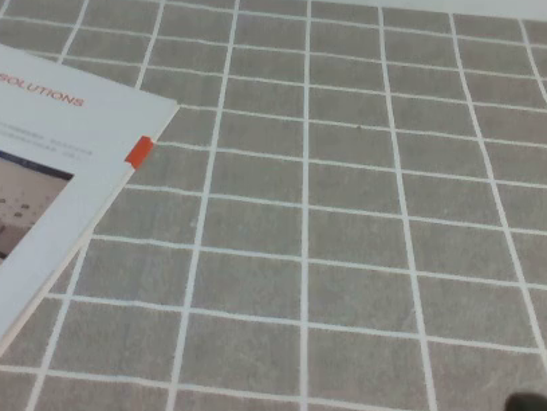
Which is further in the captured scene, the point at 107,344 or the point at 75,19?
the point at 75,19

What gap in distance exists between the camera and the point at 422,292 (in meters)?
0.36

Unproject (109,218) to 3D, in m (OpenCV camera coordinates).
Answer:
(-0.076, 0.006, 0.374)

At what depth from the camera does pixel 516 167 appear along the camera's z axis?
0.45m

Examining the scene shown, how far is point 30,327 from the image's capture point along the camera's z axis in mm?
317

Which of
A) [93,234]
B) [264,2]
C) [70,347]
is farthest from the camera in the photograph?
[264,2]

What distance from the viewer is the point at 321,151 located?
17.32 inches

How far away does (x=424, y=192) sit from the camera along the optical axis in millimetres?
423

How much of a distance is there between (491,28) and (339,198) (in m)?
0.24

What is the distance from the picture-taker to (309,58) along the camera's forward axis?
51.8 cm

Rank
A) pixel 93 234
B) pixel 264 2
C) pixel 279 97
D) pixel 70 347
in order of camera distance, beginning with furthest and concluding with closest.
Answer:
pixel 264 2
pixel 279 97
pixel 93 234
pixel 70 347

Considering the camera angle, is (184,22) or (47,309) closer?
(47,309)

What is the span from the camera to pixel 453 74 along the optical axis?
52.5cm

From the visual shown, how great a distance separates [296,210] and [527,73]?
224mm

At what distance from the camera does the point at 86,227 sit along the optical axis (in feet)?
1.20

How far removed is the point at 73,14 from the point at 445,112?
242 mm

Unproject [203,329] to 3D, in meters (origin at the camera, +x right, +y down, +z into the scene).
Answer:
(-0.029, 0.051, 0.328)

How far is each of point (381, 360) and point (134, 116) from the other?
0.646ft

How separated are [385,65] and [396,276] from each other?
0.20m

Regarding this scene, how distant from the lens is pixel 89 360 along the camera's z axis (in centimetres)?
30.8

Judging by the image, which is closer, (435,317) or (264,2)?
(435,317)

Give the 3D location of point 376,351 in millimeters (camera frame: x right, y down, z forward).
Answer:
(42, 59, 332)

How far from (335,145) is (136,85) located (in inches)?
4.73
